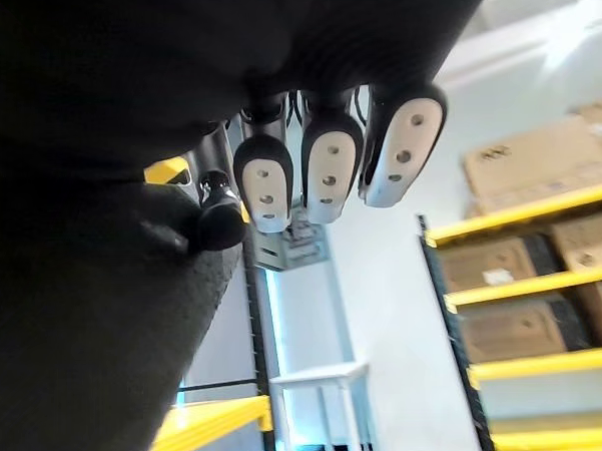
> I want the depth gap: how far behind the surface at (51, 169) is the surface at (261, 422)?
69.6 centimeters
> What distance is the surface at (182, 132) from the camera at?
7.0 centimeters
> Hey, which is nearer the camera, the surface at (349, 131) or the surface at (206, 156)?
the surface at (349, 131)
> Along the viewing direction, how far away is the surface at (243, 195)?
9.9 centimeters
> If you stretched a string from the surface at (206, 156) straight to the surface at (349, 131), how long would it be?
12.0 centimeters
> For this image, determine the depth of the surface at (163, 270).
10.9 centimeters
